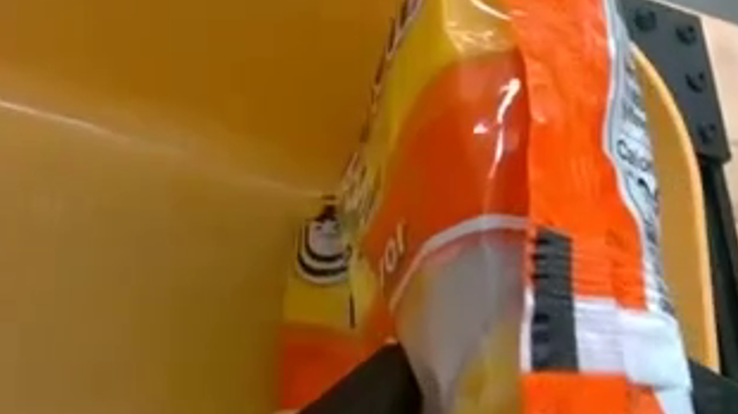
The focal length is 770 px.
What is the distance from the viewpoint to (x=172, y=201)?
189 millimetres

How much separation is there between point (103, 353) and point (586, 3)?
0.125 metres

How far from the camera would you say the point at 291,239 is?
196 millimetres

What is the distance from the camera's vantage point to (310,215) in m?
0.200

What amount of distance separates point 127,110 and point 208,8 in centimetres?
3.5

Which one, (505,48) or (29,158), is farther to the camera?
(29,158)

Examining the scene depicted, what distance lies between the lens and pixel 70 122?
18.6 centimetres

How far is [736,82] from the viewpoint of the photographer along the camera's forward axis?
308 mm

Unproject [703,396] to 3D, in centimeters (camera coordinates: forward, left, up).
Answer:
(8.1, -3.7, -2.1)

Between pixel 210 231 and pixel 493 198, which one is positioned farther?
pixel 210 231

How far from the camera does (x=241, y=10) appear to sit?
167 mm

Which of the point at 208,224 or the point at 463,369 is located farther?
the point at 208,224

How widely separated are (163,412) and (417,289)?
0.099m

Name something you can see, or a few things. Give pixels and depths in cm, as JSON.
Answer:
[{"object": "orange packet", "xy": [543, 305], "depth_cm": 7.9}]

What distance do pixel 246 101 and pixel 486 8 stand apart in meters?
0.097

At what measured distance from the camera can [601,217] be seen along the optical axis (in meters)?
0.085

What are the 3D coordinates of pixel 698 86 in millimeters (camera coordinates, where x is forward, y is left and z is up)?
(262, -115, 42)

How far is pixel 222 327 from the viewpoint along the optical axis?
0.182 metres
